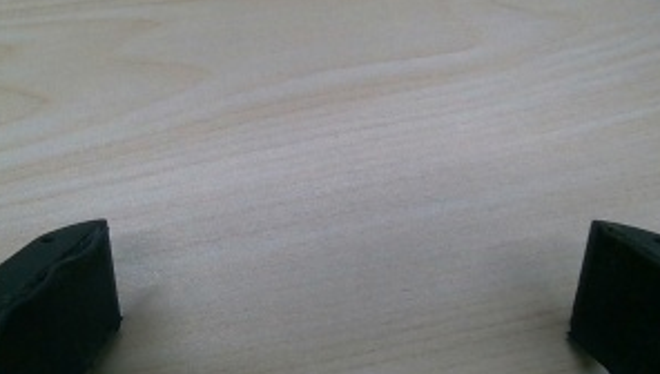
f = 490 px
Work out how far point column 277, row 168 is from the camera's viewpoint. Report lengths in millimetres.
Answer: roughly 116 mm
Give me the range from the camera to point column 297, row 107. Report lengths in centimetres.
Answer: roughly 12.5 cm
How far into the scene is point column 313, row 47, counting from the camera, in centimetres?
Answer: roughly 13.5 cm
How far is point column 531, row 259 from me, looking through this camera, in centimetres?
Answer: roughly 10.6 cm
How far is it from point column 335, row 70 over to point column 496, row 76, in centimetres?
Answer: roughly 4.2 cm
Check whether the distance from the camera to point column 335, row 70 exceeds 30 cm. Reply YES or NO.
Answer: NO
